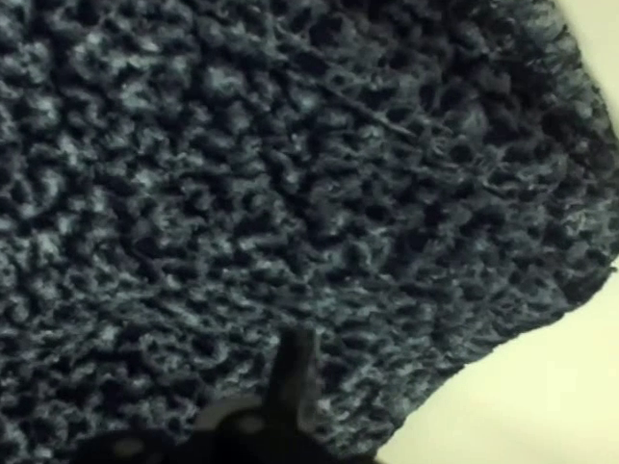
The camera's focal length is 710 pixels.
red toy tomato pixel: not in the image
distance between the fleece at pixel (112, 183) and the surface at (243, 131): 5.1 cm
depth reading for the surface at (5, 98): 24.1 cm
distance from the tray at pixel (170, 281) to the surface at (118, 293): can't see any tray
